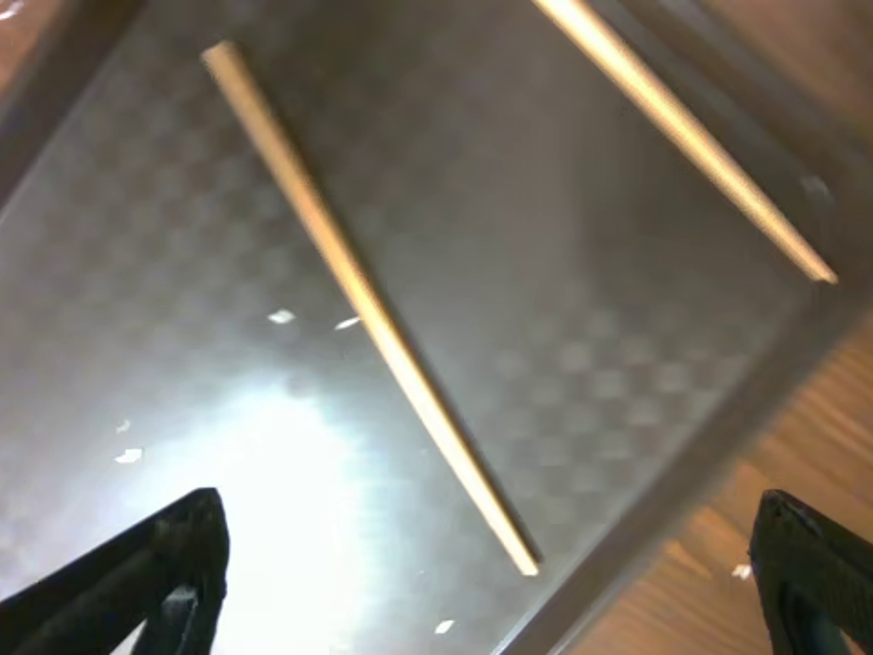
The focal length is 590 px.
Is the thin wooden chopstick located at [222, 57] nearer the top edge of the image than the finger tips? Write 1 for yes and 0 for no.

1

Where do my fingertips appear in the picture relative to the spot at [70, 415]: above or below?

below

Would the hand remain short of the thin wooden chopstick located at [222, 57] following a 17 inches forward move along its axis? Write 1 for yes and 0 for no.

0

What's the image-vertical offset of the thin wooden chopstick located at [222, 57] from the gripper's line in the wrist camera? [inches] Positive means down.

-2.8

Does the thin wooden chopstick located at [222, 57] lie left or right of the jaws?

left

